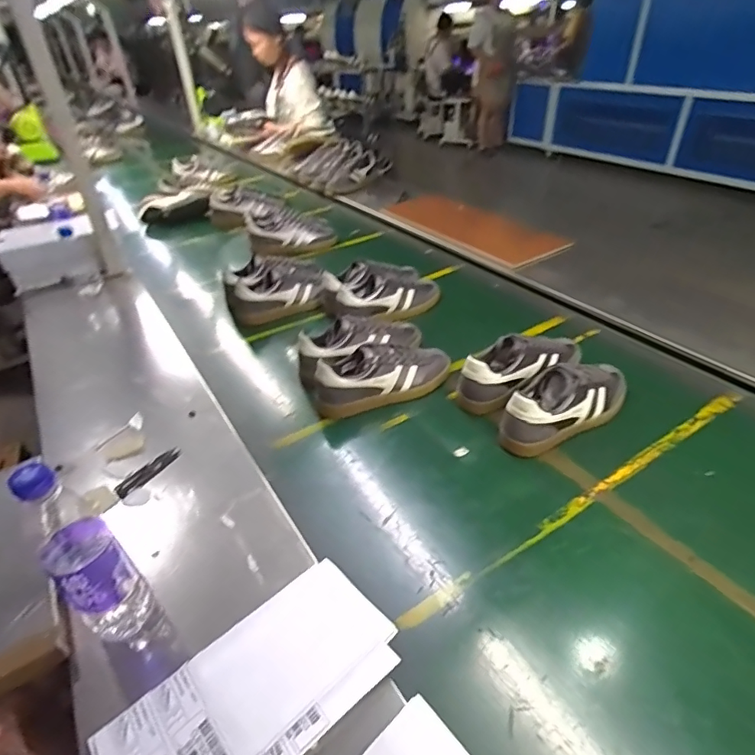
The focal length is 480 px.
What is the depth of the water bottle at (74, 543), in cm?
47.0
